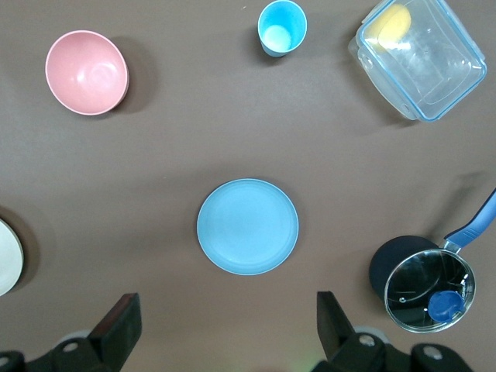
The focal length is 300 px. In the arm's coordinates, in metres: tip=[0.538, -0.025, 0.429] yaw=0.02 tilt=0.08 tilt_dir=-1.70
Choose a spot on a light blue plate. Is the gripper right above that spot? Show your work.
Light blue plate: pixel (246, 227)
Spot straight below the gripper: (244, 175)
Gap right in the image ≈ 0.003 m
Gap up in the image ≈ -0.107 m
Image right, in the arm's axes = (cos(yaw), sin(yaw)) = (cos(0.02), sin(0.02)) = (1.000, 0.020)
Image up, in the arm's axes = (-sin(yaw), cos(yaw)) = (-0.020, 1.000)
Move = gap right · image right + gap up · image up = 0.003 · (1.000, 0.020) + (-0.107) · (-0.020, 1.000) = (0.005, -0.107) m
New position = tip + move = (0.538, -0.025) + (0.005, -0.107) = (0.543, -0.132) m
Distance to move = √(0.005² + (-0.107)²) = 0.107 m
Lined up (within 0.02 m)? 0.107 ≥ 0.02, so no
